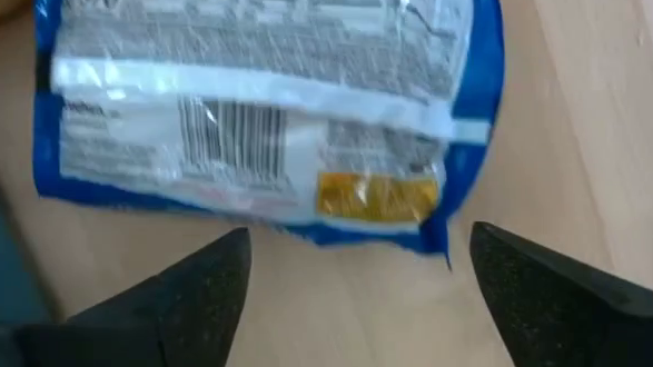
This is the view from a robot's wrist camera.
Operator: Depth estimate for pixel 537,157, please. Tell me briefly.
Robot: Around 0.130 metres.
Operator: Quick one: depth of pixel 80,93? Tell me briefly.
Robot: Estimated at 0.098 metres.
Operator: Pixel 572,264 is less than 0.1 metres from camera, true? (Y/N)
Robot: Y.
